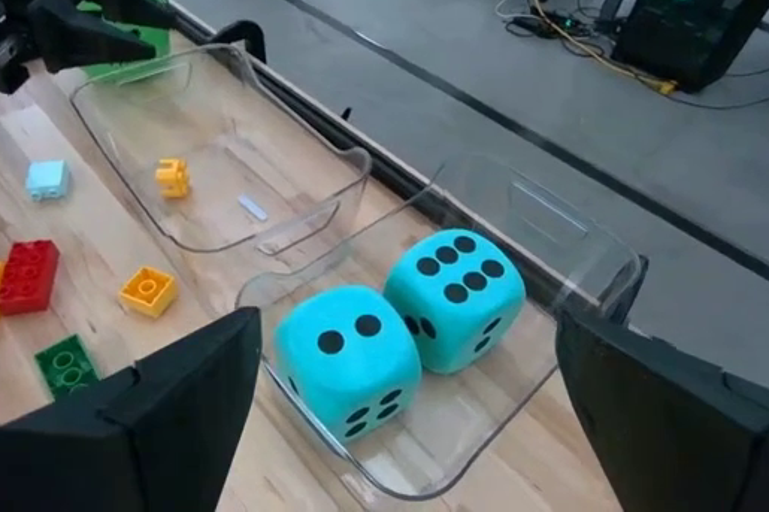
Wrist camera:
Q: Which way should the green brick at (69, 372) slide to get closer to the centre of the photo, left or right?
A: right
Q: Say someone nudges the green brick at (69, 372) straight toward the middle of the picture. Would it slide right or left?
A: right
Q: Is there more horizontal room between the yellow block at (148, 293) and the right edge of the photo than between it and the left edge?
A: yes
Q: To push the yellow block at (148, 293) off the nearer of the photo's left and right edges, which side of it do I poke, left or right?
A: right
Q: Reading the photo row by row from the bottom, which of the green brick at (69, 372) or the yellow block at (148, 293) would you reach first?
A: the green brick
